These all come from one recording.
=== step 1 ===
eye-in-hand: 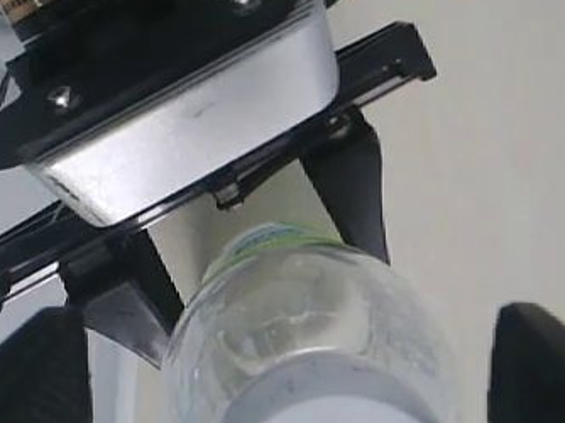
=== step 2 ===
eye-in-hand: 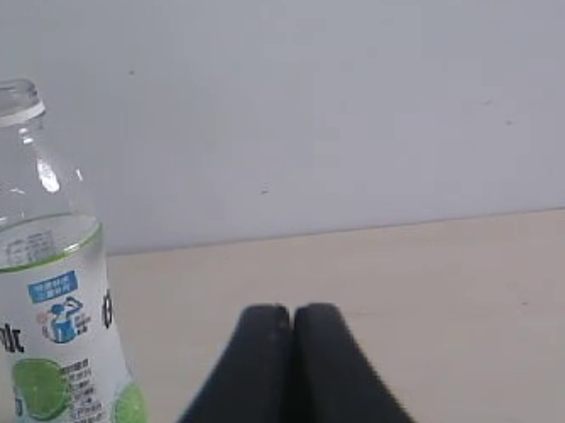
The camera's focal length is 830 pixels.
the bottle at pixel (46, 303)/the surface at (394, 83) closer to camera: bottle at pixel (46, 303)
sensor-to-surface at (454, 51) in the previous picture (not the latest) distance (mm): 367
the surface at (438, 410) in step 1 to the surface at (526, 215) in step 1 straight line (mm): 256
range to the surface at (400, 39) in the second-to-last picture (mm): 256
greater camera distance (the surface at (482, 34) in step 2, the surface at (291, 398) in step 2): surface at (482, 34) in step 2
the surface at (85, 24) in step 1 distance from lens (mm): 220
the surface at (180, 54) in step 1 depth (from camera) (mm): 177
